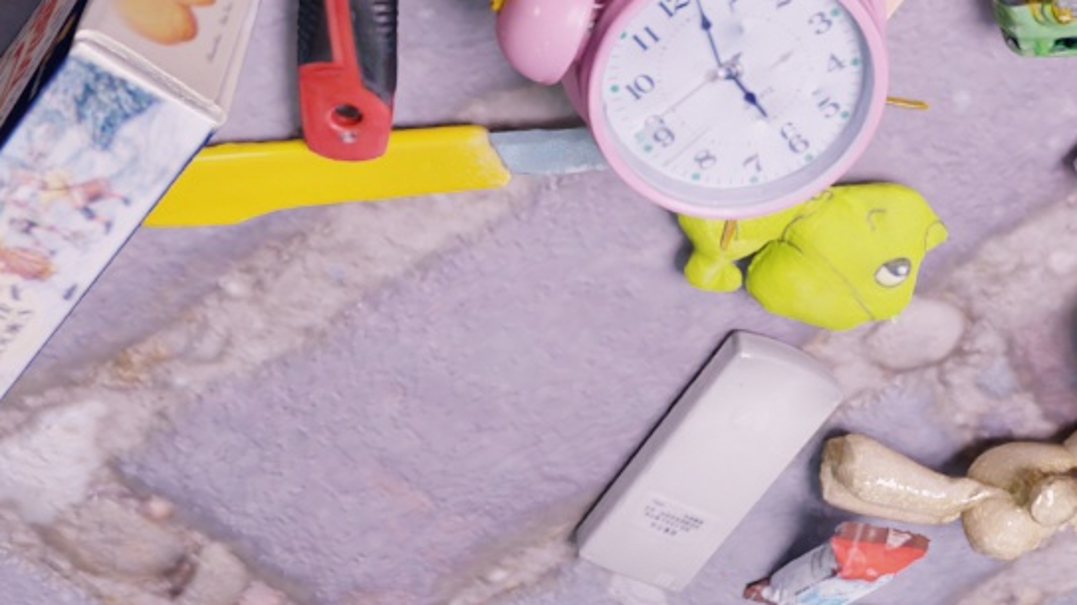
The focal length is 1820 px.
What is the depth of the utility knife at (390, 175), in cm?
67.9
